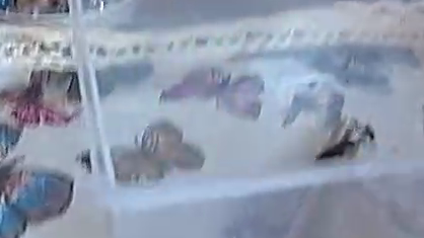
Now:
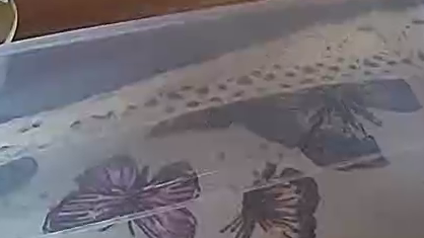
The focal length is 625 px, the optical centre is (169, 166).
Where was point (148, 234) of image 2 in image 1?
[229, 108]
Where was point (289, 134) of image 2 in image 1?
[327, 67]
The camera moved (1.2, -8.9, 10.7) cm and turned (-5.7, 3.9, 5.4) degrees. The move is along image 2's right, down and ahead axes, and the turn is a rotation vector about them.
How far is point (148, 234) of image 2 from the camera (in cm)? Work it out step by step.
Same point in image 1: (229, 108)
Lens distortion: small
Corrected for the turn = (229, 108) rotated by (5.7, -3.9, -5.4) degrees = (178, 41)
Parallax in y = 41 - 234 = -193 px
Pixels from centre = 41 - 166 = -125 px
Depth = (focal length * move down - pixels from centre * move ahead) / parallax = (625 * (-8.9) - (-125) * 10.7) / (-193) = (-5562.5 - (-1337.5)) / (-193) = -4225 / (-193) = 21.9 cm
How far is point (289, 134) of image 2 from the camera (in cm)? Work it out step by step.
Same point in image 1: (327, 67)
Lens distortion: small
Corrected for the turn = (327, 67) rotated by (5.7, -3.9, -5.4) degrees = (272, -9)
Parallax in y = -9 - 134 = -143 px
Pixels from centre = -9 - 166 = -175 px
Depth = (focal length * move down - pixels from centre * move ahead) / parallax = (625 * (-8.9) - (-175) * 10.7) / (-143) = (-5562.5 - (-1872.5)) / (-143) = -3690 / (-143) = 25.8 cm
